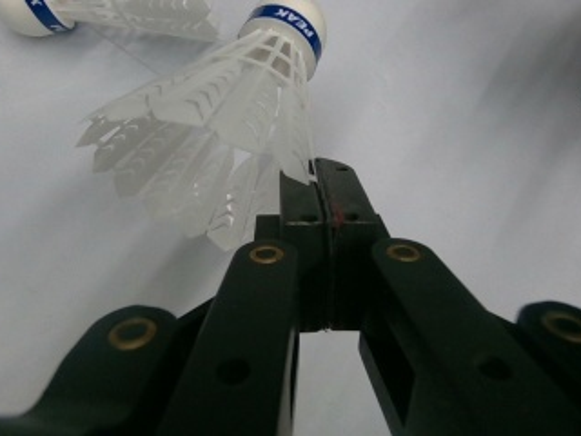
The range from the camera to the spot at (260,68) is 0.10 metres.
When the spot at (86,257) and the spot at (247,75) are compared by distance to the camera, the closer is the spot at (247,75).
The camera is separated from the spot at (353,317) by 0.09 metres.
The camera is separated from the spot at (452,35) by 0.20 metres.
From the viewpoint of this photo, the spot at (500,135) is 0.20 metres away.
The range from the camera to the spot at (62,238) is 0.15 metres.
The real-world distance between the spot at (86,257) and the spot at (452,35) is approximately 0.20 metres.
